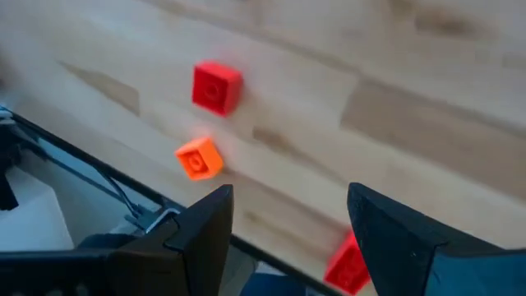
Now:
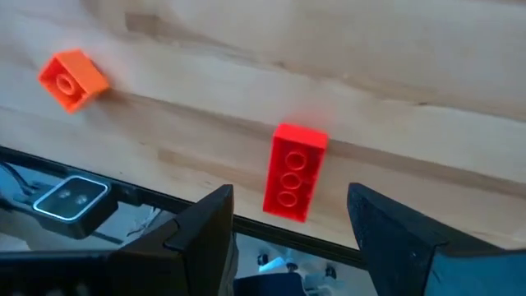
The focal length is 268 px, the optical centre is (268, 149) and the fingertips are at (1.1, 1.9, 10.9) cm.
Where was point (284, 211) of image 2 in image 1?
[341, 286]
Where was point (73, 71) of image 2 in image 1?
[202, 154]
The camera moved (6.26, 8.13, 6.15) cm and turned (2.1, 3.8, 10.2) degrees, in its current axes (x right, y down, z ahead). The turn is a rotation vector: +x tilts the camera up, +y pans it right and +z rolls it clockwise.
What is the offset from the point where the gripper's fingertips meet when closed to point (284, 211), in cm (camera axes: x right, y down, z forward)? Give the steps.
Same point in image 1: (341, 286)
Lens distortion: small
Corrected for the turn = (341, 286) rotated by (-2.1, -3.8, -10.2) degrees = (347, 282)
Parallax in y = 282 - 211 = 71 px
Pixels from centre = 282 - 149 = 133 px
Depth = (focal length * move down - pixels from centre * move ahead) / parallax = (268 * 8.13 - 133 * 6.15) / 71 = (2178.84 - 817.95) / 71 = 1360.89 / 71 = 19.2 cm
Right of the camera = (x - centre x) * depth / focal length = (284 - 268) * 19.2 / 268 = 1.1 cm
Down from the camera = (y - centre y) * depth / focal length = (211 - 149) * 19.2 / 268 = 4.4 cm
Offset = (right, down, depth) - fingertips = (1.1, 4.4, 19.2) - (1.1, 1.9, 10.9) = (0.0, 2.5, 8.3) cm
Would the fingertips close on that exact spot? no
